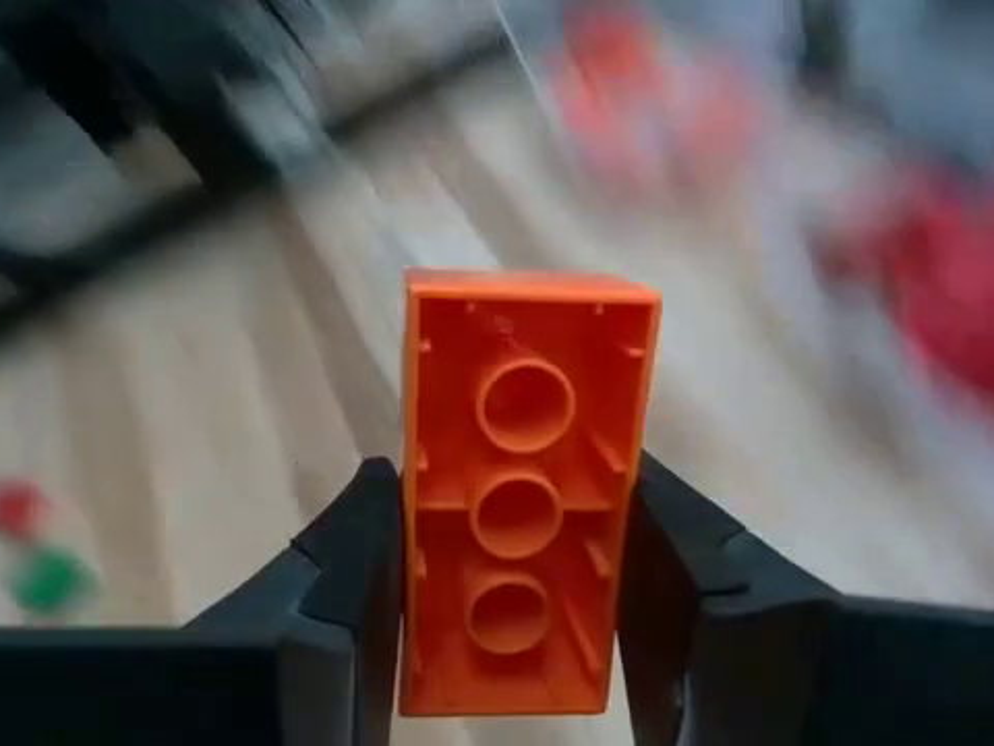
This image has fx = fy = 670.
To grasp the green block, what opening width is needed? Tell me briefly.
Answer: About 4.6 centimetres.
Which is further into the scene, the small orange studded plastic brick or the green block? Answer in a sentence.
Answer: The green block is farther.
